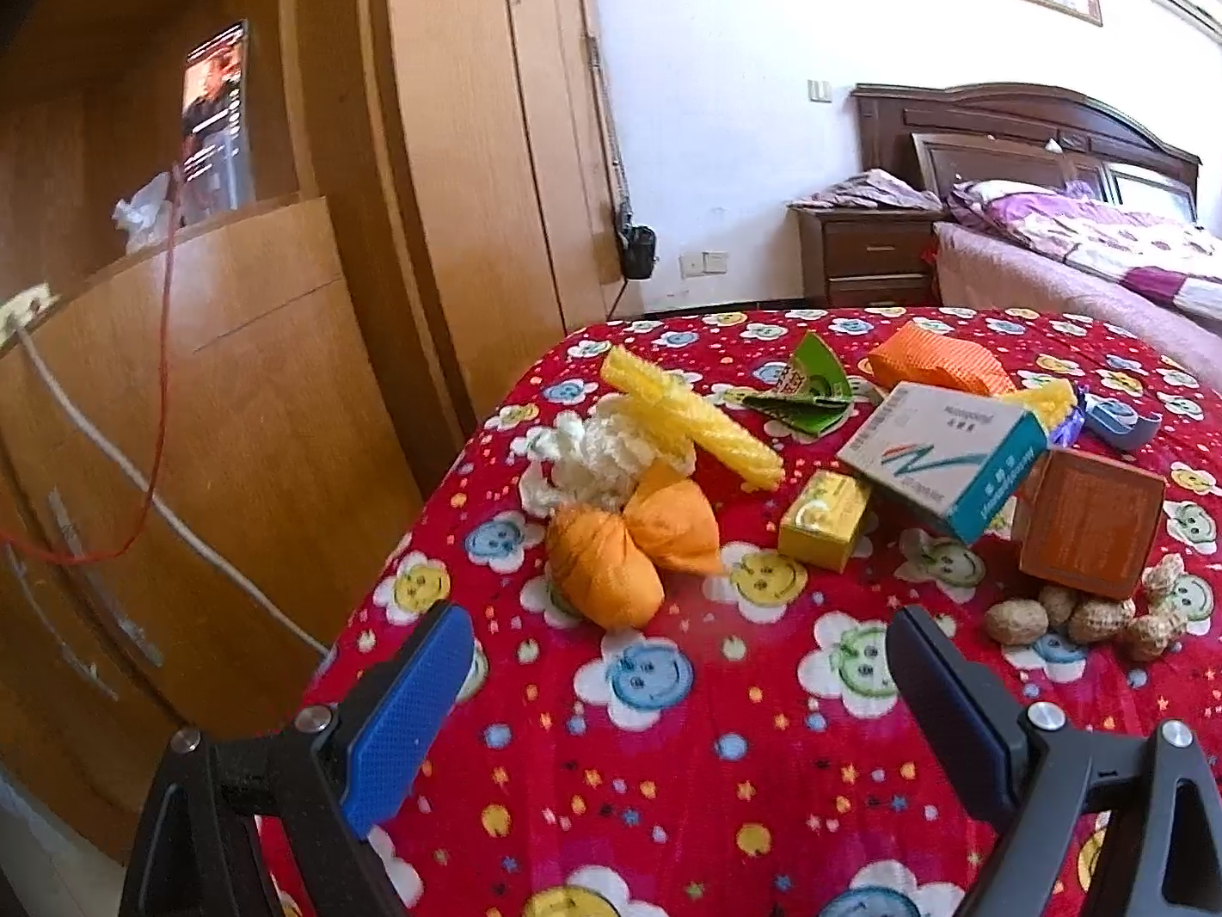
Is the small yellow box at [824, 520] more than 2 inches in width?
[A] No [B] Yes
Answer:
[A] No
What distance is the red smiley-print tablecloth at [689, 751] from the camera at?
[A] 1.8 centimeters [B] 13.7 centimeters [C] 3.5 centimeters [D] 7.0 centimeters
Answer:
[B] 13.7 centimeters
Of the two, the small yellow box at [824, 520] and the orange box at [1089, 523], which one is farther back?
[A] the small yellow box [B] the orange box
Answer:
[A] the small yellow box
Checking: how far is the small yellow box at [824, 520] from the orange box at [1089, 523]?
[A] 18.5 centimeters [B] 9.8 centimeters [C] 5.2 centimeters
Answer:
[B] 9.8 centimeters
